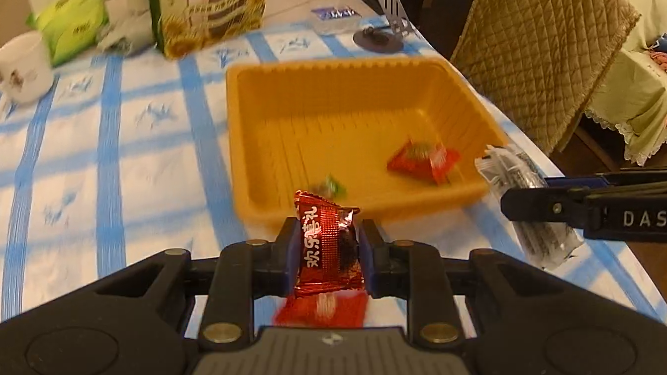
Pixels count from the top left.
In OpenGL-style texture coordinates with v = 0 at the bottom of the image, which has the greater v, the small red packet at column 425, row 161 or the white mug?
The white mug.
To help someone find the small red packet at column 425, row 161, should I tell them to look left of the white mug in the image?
No.
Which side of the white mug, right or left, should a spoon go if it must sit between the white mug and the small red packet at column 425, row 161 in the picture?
Right.
